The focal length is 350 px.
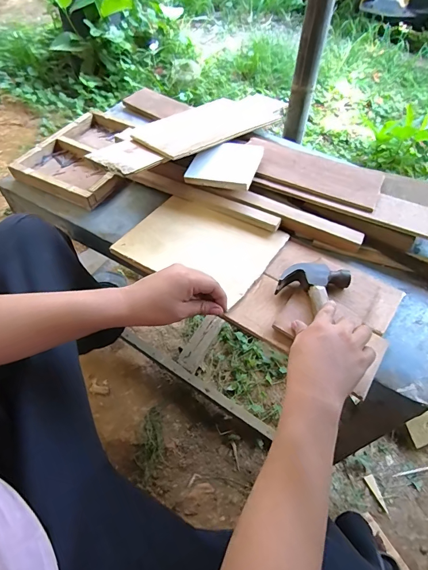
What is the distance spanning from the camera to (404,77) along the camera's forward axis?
2.13 metres

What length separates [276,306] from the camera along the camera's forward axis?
1.864 feet

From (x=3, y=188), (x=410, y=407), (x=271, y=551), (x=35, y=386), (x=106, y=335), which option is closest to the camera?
(x=271, y=551)

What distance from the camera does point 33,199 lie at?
2.490 ft

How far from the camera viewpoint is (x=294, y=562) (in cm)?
32.4

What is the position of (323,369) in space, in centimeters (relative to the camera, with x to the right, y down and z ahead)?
(12.9, 10.1, 41.2)

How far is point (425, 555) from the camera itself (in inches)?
32.14

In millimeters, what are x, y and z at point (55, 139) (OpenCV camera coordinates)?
(-368, -337, 805)

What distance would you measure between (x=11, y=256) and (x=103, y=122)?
1.669 ft

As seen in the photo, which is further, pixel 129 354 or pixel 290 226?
pixel 129 354

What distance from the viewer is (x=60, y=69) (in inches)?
77.01

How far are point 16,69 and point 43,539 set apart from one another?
2.25 metres

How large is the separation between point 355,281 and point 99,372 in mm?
817

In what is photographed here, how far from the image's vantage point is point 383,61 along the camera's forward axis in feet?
7.16

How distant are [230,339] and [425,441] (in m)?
0.61

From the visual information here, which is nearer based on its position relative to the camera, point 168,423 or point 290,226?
point 290,226

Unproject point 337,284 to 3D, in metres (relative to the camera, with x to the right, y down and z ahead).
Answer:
(0.208, -0.001, 0.581)

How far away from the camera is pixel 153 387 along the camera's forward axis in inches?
41.74

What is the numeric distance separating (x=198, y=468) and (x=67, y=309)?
731 mm

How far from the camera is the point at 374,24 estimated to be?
87.01 inches

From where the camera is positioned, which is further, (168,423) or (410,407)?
(168,423)

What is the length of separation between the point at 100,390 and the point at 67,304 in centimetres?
71.3

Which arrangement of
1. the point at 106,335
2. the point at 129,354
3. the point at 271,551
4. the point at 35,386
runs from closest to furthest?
1. the point at 271,551
2. the point at 35,386
3. the point at 106,335
4. the point at 129,354
